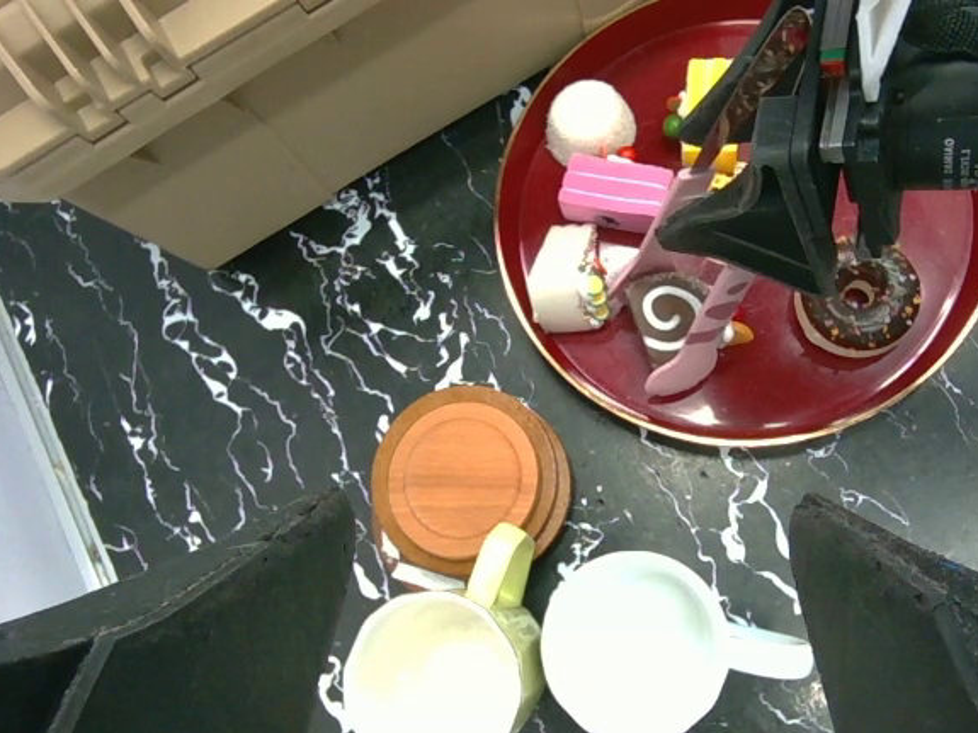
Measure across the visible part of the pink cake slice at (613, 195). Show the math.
Real size: about 3.9 cm
Opposite edges: (608, 227), (619, 162)
Apparent size = sqrt((619 - 608)^2 + (227 - 162)^2) = 66 px
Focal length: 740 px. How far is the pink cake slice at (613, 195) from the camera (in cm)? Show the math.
Distance = focal length * real size / apparent size = 740 * 3.9 / 66 = 43.7 cm
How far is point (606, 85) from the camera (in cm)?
46.2
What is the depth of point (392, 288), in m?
0.491
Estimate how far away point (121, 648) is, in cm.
7.4
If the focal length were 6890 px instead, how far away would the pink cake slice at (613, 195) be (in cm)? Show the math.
Distance = focal length * real size / apparent size = 6890 * 3.9 / 66 = 407.1 cm
